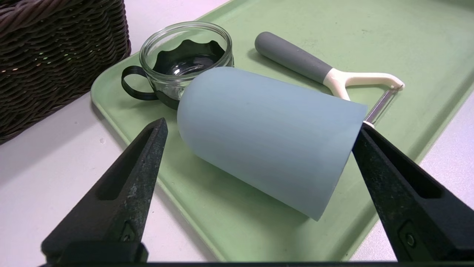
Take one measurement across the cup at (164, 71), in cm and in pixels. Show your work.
True size: about 10.2 cm
Opposite edges: (132, 96), (222, 28)
Size in the image = sqrt((222 - 132)^2 + (96 - 28)^2) = 113 px
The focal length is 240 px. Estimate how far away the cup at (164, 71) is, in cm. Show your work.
Distance = focal length * true size / size in the image = 240 * 10.2 / 113 = 21.7 cm
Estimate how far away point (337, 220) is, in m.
0.160
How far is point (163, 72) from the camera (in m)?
0.214
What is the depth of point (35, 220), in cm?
17.9
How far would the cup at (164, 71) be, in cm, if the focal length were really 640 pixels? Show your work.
Distance = focal length * true size / size in the image = 640 * 10.2 / 113 = 57.8 cm
